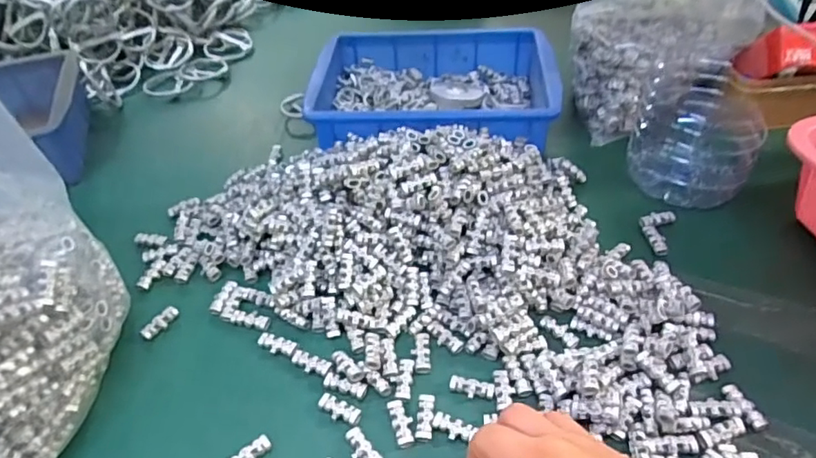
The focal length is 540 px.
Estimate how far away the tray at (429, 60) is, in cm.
57.9
